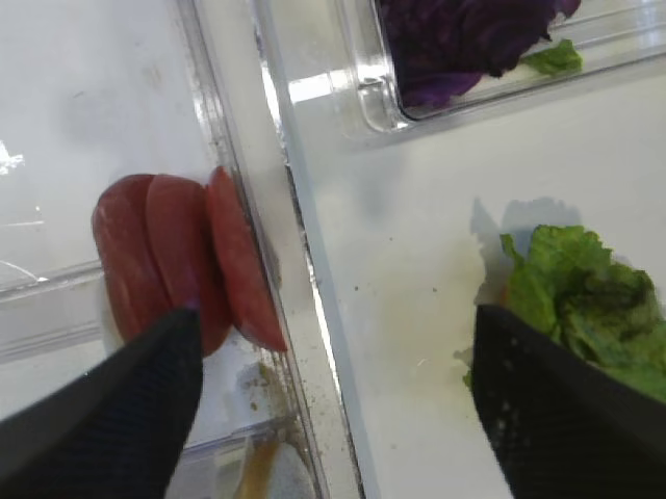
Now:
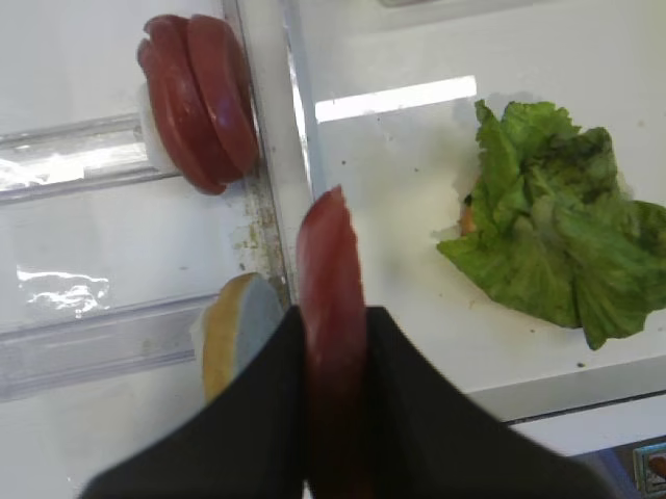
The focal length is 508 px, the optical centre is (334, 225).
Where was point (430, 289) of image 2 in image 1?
[454, 410]
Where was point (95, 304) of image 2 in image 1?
hidden
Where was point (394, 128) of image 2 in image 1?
[409, 247]
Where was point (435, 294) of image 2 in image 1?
[460, 415]
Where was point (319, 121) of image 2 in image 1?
[328, 248]
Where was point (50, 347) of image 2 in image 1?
out of view
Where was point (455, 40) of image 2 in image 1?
[469, 148]
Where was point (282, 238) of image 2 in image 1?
[294, 370]
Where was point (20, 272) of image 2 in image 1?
hidden
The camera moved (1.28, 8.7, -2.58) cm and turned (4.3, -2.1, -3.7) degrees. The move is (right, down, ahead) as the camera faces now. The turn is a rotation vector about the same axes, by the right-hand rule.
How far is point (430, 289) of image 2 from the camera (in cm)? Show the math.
Same point in image 1: (454, 410)
Lens distortion: small
Without the rotation = (454, 410) rotated by (-4.3, 2.1, 3.7) degrees = (464, 465)
Disparity in y = 465 - 289 = 176 px
Pixels from centre = 465 - 225 = 240 px
Depth = (focal length · move down - pixels from centre · move ahead) / disparity = (508 · 8.7 - 240 · (-2.58)) / 176 = (4419.6 - (-619.2)) / 176 = 5038.8 / 176 = 28.6 cm
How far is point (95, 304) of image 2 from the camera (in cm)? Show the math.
Same point in image 1: hidden, so can't triangulate
Estimated depth ≈ 27.8 cm
